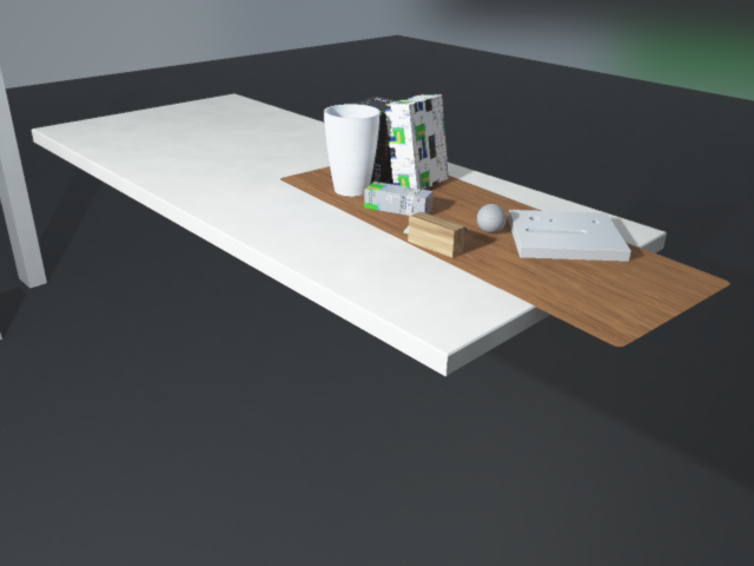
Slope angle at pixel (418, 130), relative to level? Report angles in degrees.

Roughly 80 degrees

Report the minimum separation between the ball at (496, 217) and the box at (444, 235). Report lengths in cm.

Roughly 6.6 centimetres

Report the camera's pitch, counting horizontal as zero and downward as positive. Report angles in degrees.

Roughly 28 degrees

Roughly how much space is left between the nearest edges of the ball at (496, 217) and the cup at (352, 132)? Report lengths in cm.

Roughly 21.2 centimetres

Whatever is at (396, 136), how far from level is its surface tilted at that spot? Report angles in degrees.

Roughly 90 degrees

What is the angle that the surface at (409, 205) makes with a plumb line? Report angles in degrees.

Roughly 0 degrees

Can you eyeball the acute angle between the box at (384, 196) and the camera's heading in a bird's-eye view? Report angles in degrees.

Roughly 68 degrees

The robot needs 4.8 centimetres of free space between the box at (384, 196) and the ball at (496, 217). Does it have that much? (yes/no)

Yes

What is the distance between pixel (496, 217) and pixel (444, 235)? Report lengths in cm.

Roughly 10.3 centimetres

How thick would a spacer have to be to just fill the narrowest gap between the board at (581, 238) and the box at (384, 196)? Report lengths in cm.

Roughly 12.0 centimetres

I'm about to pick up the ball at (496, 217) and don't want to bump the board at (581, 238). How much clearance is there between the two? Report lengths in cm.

Roughly 1.2 centimetres

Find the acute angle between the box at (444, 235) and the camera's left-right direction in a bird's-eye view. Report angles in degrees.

Roughly 41 degrees

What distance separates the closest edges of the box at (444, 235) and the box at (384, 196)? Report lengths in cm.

Roughly 7.0 centimetres

